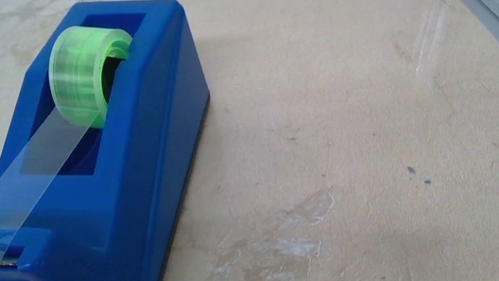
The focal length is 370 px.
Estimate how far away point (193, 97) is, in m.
0.204
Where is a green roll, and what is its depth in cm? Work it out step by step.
Location: (82, 50)
Endpoints: (66, 120), (98, 27)
Span in the image = √((98 - 66)² + (120 - 27)²) = 98 px
Actual span ≈ 4.0 cm
Depth = focal length × actual span / span in the image = 370 × 4.0 / 98 = 15.1 cm
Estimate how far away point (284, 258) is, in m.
0.170
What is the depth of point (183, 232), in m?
0.181
